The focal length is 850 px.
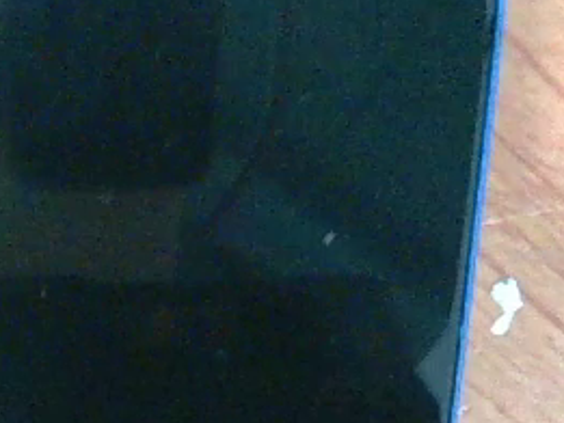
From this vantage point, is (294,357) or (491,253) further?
(491,253)

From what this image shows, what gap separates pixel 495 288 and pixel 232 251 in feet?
0.153

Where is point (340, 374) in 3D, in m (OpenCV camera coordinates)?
(0.006, 0.018, 0.094)

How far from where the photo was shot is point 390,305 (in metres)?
0.094

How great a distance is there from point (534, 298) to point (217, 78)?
0.060 meters

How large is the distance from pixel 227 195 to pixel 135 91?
0.047ft

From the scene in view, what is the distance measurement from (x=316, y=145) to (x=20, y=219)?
31 millimetres

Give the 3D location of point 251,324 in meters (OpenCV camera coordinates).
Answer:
(-0.003, 0.012, 0.091)

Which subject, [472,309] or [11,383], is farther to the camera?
[472,309]

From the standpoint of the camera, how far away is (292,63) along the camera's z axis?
0.088 metres

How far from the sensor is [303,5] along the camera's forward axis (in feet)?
0.286

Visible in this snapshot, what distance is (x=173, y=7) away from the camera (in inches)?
3.31

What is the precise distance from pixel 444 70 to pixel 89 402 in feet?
0.166

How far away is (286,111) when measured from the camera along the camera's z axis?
8.8 cm

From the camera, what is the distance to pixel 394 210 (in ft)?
0.304

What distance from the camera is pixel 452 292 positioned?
95 mm

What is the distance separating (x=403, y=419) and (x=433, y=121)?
0.108ft

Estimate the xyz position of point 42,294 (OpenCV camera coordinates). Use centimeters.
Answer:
(-2.5, 0.9, 8.5)

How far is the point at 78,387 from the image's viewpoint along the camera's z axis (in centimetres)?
8.7

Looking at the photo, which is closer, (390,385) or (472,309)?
(390,385)

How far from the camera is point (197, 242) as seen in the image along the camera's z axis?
0.289 ft
